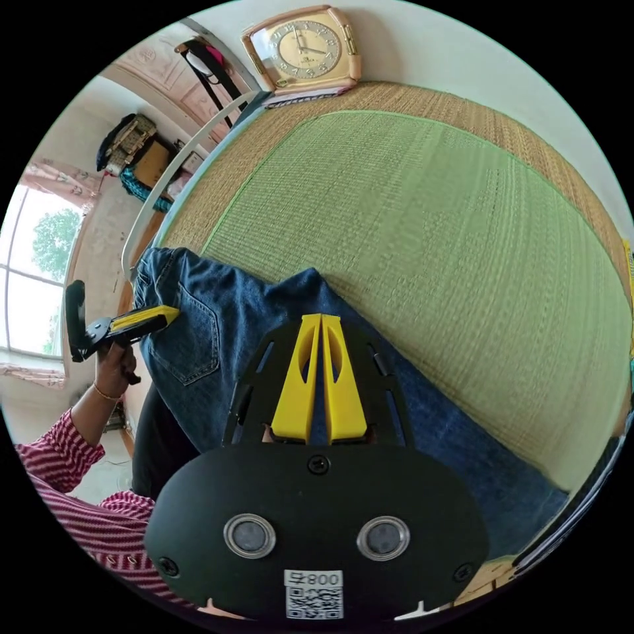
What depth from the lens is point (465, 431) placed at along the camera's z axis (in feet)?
0.54

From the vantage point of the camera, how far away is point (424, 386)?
19.0 cm

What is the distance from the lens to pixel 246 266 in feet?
0.98

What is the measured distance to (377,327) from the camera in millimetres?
225

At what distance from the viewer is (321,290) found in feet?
0.77

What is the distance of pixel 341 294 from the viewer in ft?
0.80

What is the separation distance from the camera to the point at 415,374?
0.20 meters

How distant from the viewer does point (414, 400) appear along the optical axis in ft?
0.62
